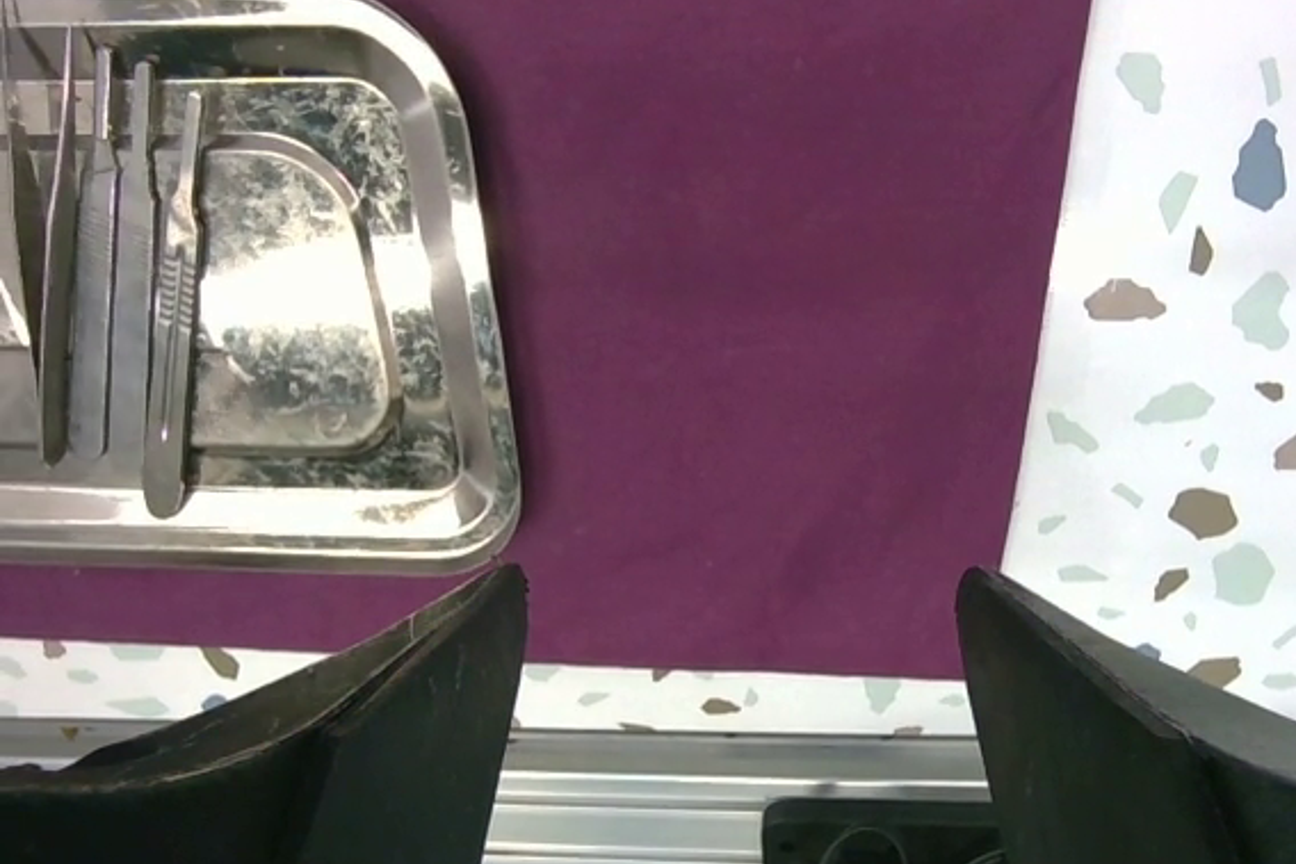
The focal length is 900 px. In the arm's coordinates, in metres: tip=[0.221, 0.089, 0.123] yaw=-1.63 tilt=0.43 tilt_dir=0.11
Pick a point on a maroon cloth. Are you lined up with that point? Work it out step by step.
Maroon cloth: at (772, 140)
Spot straight below the gripper: (774, 369)
Offset right in the image: about -0.002 m
Offset up in the image: about 0.060 m
Image right, in the arm's axes = (cos(yaw), sin(yaw)) = (cos(-1.63), sin(-1.63)) = (-0.059, -0.998)
Image up, in the arm's axes = (-sin(yaw), cos(yaw)) = (0.998, -0.059)
Move = offset right * image right + offset up * image up = -0.002 * (-0.059, -0.998) + 0.060 * (0.998, -0.059) = (0.060, -0.002) m
Target = tip + move = (0.221, 0.089) + (0.060, -0.002) = (0.281, 0.087) m
Length of the move = sqrt(0.060^2 + (-0.002)^2) = 0.060 m
Lined up (within 0.02 m)? 0.060 >= 0.02, so no
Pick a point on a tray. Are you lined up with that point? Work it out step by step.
Tray: at (352, 443)
Spot straight below the gripper: (774, 369)
Offset right in the image: about -0.128 m
Offset up in the image: about -0.028 m
Image right, in the arm's axes = (cos(yaw), sin(yaw)) = (cos(-1.63), sin(-1.63)) = (-0.059, -0.998)
Image up, in the arm's axes = (-sin(yaw), cos(yaw)) = (0.998, -0.059)
Move = offset right * image right + offset up * image up = -0.128 * (-0.059, -0.998) + (-0.028) * (0.998, -0.059) = (-0.020, 0.129) m
Target = tip + move = (0.221, 0.089) + (-0.020, 0.129) = (0.201, 0.218) m
Length of the move = sqrt((-0.020)^2 + 0.129^2) = 0.131 m
Lined up (within 0.02 m)? 0.131 >= 0.02, so no
